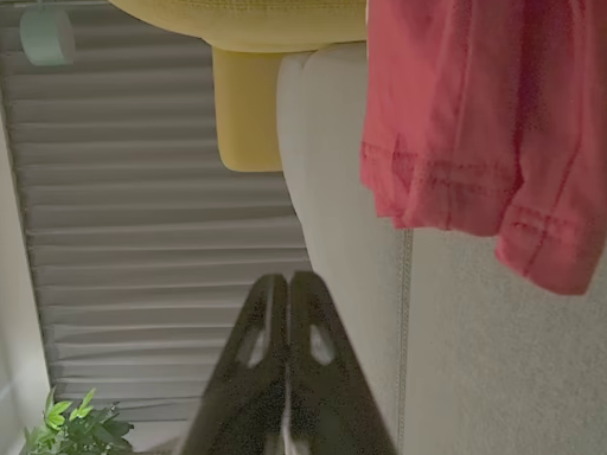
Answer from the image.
The camera is separated from the point at column 237, row 395 by 0.08 m.
The distance of the point at column 85, row 408 from the point at column 55, row 38 is about 2.27 m.
The range offset of the point at column 85, row 408 beyond the point at column 55, row 38 is 0.51 m.
The depth of the point at column 328, row 20 is 0.56 m.
The estimated depth of the point at column 212, row 193 from the camera is 3.97 m.
Of the point at column 436, row 261 and the point at column 51, row 410, the camera is farther from the point at column 51, row 410.
The 3D distance between the point at column 328, row 20 and the point at column 212, row 193 comes to 3.47 m.
The distance from the point at column 436, row 261 to the point at column 51, row 410 is 3.86 m.
